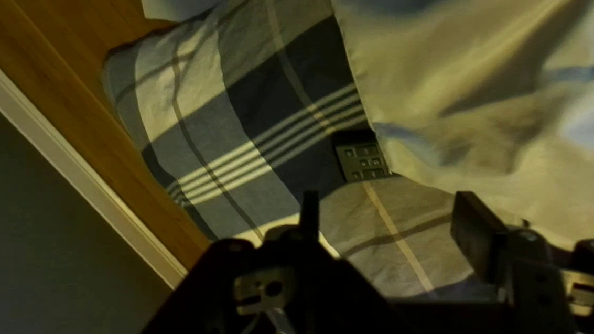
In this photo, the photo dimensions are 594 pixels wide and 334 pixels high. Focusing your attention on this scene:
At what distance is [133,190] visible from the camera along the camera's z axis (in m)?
1.48

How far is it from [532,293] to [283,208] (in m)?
0.36

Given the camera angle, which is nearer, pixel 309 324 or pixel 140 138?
pixel 309 324

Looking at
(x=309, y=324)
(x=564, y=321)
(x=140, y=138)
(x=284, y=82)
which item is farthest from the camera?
(x=140, y=138)

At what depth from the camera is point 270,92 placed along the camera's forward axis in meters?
0.38

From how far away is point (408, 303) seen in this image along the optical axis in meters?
0.09

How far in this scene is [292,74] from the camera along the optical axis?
36.3 cm

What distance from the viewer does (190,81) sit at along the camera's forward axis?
42.9cm

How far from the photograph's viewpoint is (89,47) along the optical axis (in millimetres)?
1292

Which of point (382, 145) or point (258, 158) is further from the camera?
point (258, 158)

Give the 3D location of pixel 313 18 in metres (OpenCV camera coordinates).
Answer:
(0.015, -0.131, 0.341)

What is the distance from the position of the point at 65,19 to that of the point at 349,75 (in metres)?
1.29

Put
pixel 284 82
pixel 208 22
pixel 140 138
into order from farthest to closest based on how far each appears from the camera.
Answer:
1. pixel 140 138
2. pixel 208 22
3. pixel 284 82

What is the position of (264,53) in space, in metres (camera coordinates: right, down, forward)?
(-0.031, -0.109, 0.374)

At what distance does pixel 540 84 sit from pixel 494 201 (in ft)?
0.34

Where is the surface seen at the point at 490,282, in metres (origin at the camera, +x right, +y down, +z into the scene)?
(0.068, 0.041, 0.132)

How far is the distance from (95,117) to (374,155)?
1.33m

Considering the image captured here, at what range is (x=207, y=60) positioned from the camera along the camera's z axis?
1.361 ft

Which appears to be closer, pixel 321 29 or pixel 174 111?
pixel 321 29

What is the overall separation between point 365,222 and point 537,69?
0.23 meters

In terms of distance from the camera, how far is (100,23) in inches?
48.75

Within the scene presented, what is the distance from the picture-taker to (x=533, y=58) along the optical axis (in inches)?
8.71

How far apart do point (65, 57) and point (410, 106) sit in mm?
1401
